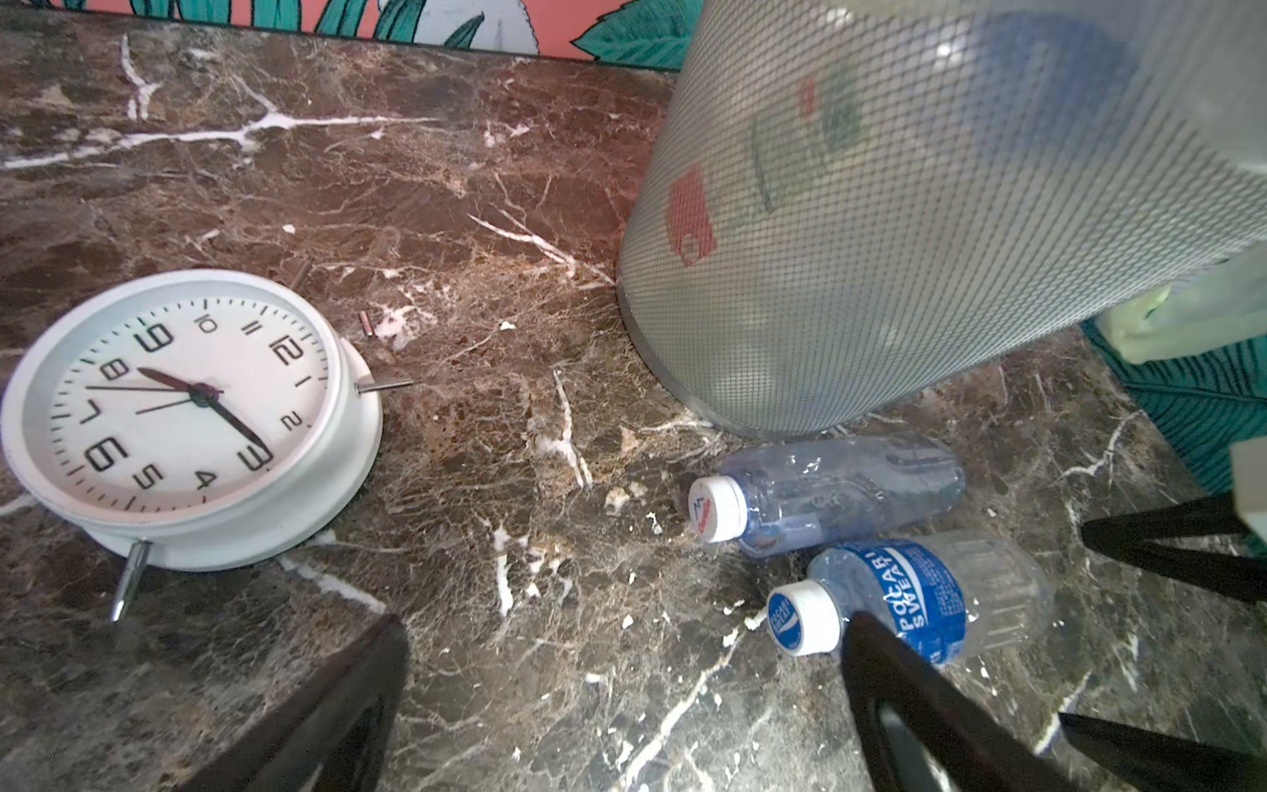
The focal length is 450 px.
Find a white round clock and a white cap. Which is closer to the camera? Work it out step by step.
White round clock: at (191, 430), depth ~ 17.1 cm
White cap: at (802, 614), depth ~ 21.7 cm
Depths: 17.1 < 21.7
Closer to the camera: white round clock
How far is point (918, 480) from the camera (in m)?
0.268
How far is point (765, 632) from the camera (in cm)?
25.4
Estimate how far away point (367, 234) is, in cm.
27.8
